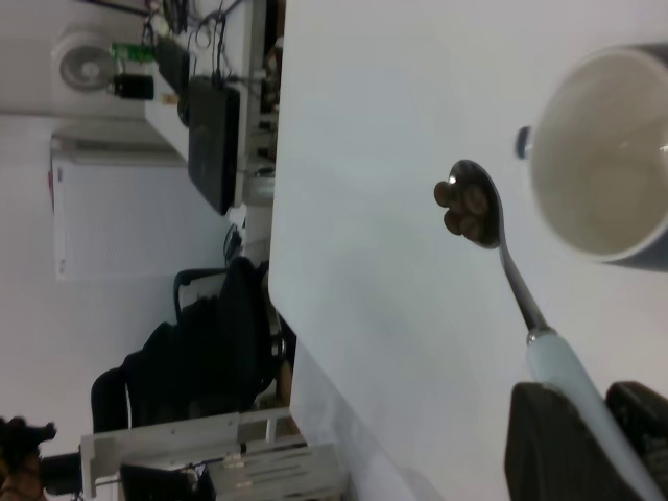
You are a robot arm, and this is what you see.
Quick one: depth of the spot at x=94, y=46? [m] 2.52 meters.
Find the depth of the spot at x=112, y=333. [m] 2.94 meters.
How far does the spot at x=570, y=391 lie from the point of view of this shot? [m] 0.12 meters.
